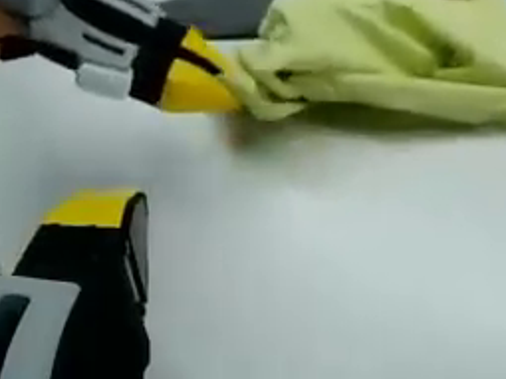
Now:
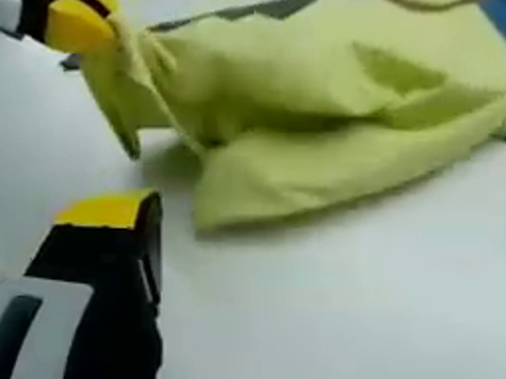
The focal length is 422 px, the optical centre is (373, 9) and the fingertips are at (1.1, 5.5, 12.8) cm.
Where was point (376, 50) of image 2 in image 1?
[401, 35]
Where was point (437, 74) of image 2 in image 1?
[464, 63]
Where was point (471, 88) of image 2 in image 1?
[497, 79]
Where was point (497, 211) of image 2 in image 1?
out of view
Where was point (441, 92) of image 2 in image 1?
[467, 81]
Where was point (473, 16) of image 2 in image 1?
[500, 5]
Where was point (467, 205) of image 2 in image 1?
[486, 199]
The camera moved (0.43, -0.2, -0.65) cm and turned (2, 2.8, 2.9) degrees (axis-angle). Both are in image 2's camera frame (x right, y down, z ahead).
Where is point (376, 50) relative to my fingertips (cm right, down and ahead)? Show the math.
Match in image 1: (401, 35)
Lens distortion: small
Without the rotation = (401, 35) rotated by (-2, -2.8, -2.9) degrees = (382, 49)
Parallax in x = 382 − 376 = 6 px, too small to triangulate
Depth by eye ≈ 28.8 cm
Right of the camera = (x − centre x) × depth ÷ focal length = (376 − 373) × 28.8 ÷ 422 = 0.2 cm
Down from the camera = (y − centre y) × depth ÷ focal length = (50 − 9) × 28.8 ÷ 422 = 2.8 cm
Offset = (right, down, depth) − fingertips = (0.2, 2.8, 28.8) − (1.1, 5.5, 12.8) = (-0.9, -2.7, 16.0) cm
Is that point where the fingertips would close? no
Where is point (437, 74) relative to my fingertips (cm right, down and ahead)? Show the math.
Match in image 1: (464, 63)
Lens distortion: small
Without the rotation = (464, 63) rotated by (-2, -2.8, -2.9) degrees = (446, 73)
Parallax in x = 446 − 437 = 9 px, too small to triangulate
Depth by eye ≈ 26.8 cm
Right of the camera = (x − centre x) × depth ÷ focal length = (437 − 373) × 26.8 ÷ 422 = 4.1 cm
Down from the camera = (y − centre y) × depth ÷ focal length = (74 − 9) × 26.8 ÷ 422 = 4.1 cm
Offset = (right, down, depth) − fingertips = (4.1, 4.1, 26.8) − (1.1, 5.5, 12.8) = (3.0, -1.4, 14.0) cm
Is that point where the fingertips would close? no
